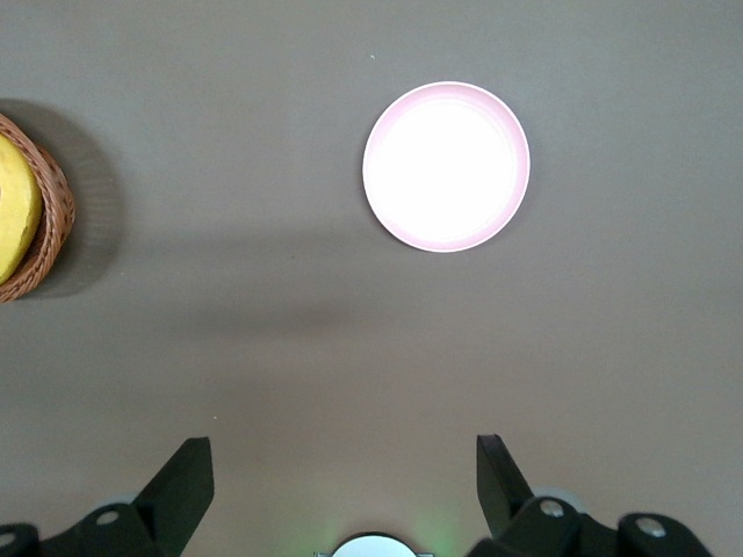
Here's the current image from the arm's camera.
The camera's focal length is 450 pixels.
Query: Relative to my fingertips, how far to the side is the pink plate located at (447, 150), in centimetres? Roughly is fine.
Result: Right: 10 centimetres.
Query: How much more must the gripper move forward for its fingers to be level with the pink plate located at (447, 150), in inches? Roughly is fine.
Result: 16 inches.
